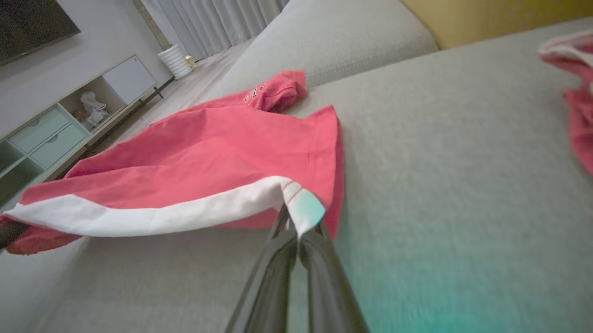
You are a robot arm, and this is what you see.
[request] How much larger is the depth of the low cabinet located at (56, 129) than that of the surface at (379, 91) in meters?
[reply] 1.444 metres
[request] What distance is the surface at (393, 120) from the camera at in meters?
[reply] 0.181 metres
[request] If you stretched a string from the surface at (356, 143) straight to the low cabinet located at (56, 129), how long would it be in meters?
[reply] 2.445 metres
